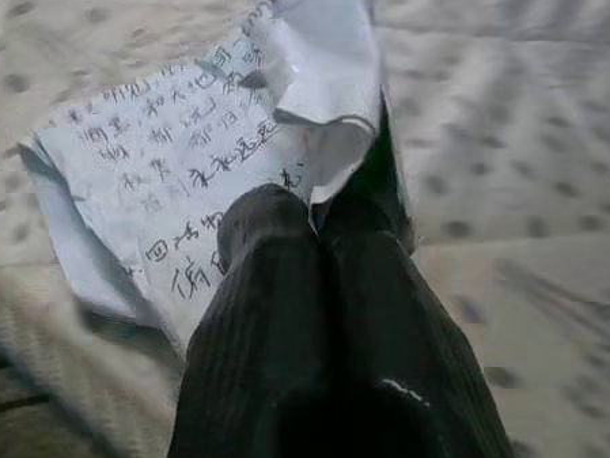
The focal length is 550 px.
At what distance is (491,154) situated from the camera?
0.621 ft

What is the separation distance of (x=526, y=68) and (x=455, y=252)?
11.3 cm

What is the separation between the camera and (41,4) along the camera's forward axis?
174mm

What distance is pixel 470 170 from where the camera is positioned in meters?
0.181

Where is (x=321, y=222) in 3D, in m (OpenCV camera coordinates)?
(0.002, -0.001, 0.087)

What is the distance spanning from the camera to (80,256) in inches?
5.09

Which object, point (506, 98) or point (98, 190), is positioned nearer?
point (98, 190)

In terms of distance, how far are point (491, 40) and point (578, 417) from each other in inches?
6.28

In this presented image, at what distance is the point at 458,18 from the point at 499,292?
0.461ft

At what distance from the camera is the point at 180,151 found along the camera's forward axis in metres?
0.140

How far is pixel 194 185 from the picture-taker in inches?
5.31

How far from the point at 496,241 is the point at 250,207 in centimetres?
9.7

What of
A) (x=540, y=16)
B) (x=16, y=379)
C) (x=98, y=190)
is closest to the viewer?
(x=16, y=379)

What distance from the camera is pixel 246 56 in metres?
0.131

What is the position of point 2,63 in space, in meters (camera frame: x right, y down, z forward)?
(-0.091, -0.050, 0.155)

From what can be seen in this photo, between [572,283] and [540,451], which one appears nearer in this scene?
[540,451]

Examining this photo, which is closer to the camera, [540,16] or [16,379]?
[16,379]

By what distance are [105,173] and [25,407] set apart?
5.7 cm

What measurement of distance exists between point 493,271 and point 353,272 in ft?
0.320

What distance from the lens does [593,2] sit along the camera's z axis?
28.8 centimetres

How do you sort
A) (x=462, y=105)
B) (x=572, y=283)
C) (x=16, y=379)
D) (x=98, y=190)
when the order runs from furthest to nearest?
1. (x=462, y=105)
2. (x=572, y=283)
3. (x=98, y=190)
4. (x=16, y=379)

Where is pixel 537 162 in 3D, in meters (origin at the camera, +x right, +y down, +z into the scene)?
(0.079, -0.023, 0.194)

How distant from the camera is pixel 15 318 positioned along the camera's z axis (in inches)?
4.54
